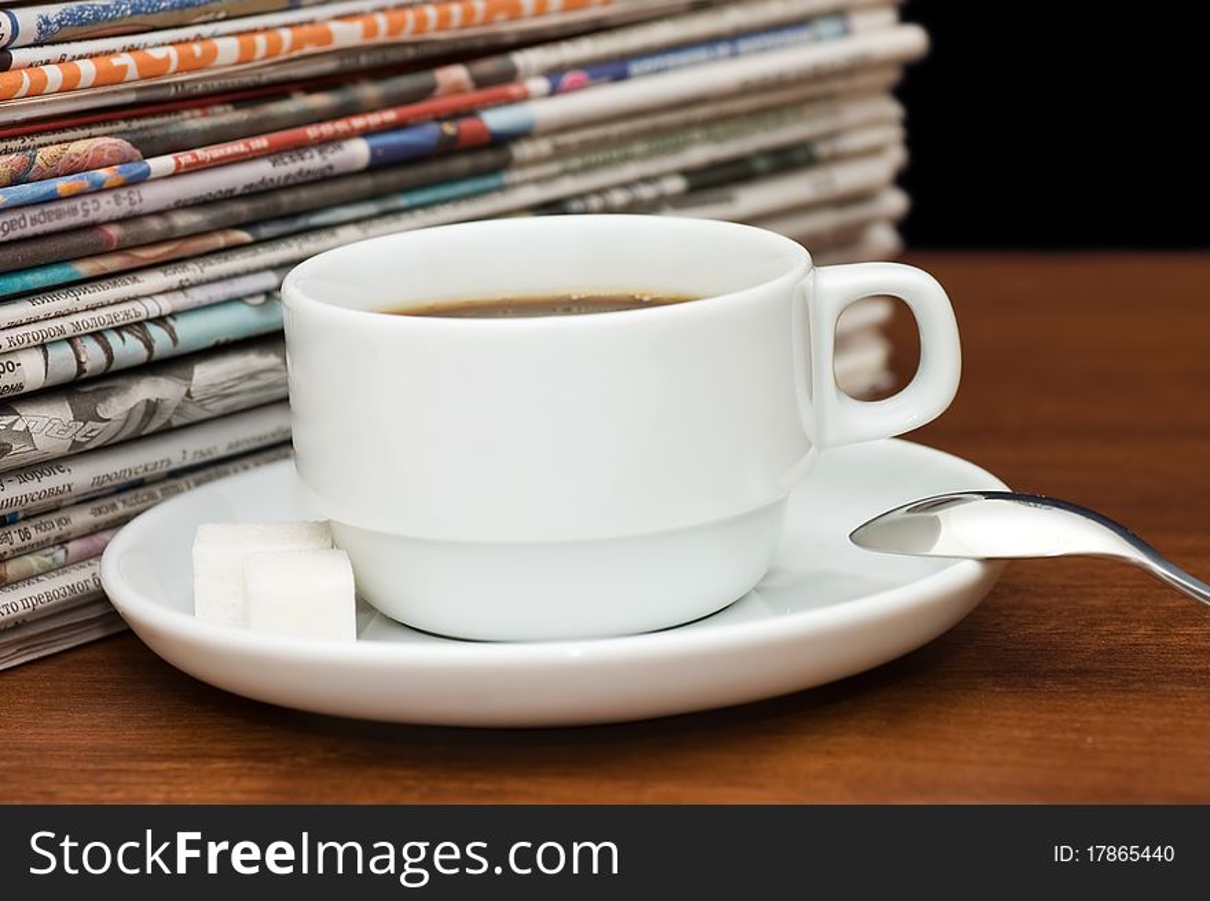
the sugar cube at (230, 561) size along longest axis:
2.4 cm.
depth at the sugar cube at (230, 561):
41.9 cm.
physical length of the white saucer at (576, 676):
12.6 cm.
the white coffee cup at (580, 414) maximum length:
10.3 cm.
